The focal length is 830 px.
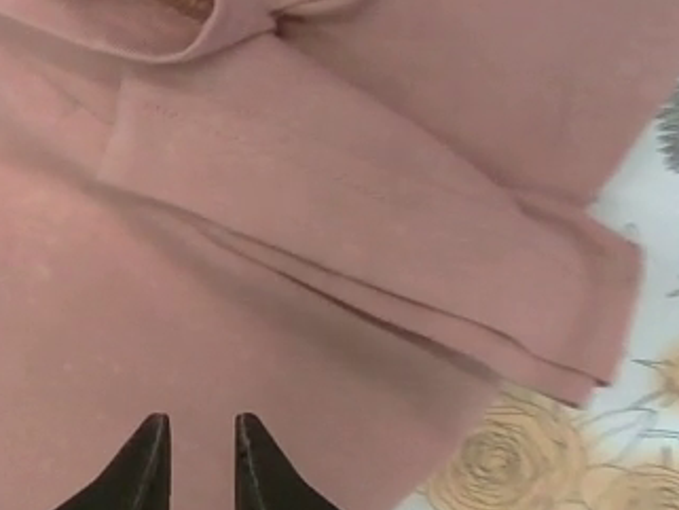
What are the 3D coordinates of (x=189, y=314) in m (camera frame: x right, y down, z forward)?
(-0.039, 0.015, 0.210)

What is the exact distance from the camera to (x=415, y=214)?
0.628 ft

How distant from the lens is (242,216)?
0.649ft

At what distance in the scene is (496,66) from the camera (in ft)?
0.686

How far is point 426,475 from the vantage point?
8.84 inches

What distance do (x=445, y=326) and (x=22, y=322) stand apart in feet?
0.355

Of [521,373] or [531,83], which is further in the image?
[531,83]

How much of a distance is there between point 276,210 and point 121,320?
0.051 m

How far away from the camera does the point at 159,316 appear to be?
21.0 centimetres

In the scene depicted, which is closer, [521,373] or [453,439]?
[521,373]

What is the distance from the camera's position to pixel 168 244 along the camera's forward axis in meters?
0.205

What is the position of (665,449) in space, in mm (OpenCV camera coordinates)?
(81, 49, 220)

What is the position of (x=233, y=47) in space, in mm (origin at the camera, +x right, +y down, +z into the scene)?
(-24, -46, 189)

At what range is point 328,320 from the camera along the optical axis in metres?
0.207

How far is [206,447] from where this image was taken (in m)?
0.219

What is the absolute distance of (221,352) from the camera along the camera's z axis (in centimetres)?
21.3

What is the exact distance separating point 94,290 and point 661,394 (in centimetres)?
14.4

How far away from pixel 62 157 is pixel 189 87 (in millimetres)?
36

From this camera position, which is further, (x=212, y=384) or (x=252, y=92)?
(x=212, y=384)

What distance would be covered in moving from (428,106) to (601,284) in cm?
5.9

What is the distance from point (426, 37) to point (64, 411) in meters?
0.133
